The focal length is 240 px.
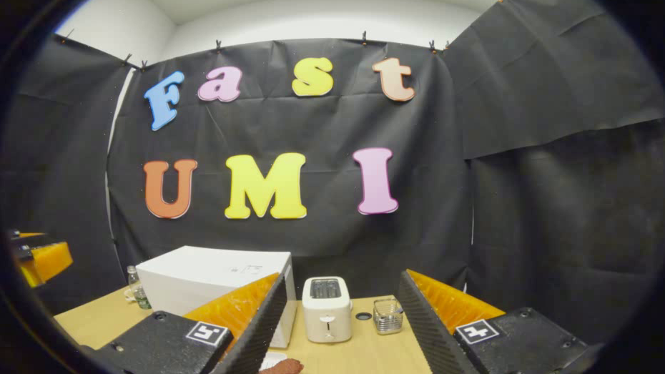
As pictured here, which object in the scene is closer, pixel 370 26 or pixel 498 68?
pixel 498 68

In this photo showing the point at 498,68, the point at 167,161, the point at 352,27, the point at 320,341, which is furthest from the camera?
the point at 352,27

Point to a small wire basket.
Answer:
[387, 315]

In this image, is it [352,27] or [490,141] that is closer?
[490,141]

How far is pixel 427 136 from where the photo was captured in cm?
97.4

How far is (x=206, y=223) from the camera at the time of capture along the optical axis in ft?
2.94

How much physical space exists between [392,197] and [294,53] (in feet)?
3.15

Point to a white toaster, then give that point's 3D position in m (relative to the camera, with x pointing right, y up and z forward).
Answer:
(326,309), at (-0.015, -0.345, 0.491)

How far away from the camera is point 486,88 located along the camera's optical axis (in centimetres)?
71.8

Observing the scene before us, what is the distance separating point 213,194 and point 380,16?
1670 millimetres

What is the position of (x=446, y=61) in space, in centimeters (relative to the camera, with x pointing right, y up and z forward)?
(63.4, 79.0, 97.9)

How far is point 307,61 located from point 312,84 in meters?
0.17

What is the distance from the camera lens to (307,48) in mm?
1007

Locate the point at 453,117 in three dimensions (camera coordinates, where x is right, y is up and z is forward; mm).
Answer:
(595, 386, 966)

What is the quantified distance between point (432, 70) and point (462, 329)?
4.321 ft

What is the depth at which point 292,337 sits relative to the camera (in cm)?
52.4

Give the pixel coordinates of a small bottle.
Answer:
(136, 288)

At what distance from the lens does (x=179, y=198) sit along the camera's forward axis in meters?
0.89

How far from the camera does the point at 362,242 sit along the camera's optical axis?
92.8cm

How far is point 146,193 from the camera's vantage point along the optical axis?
866 mm
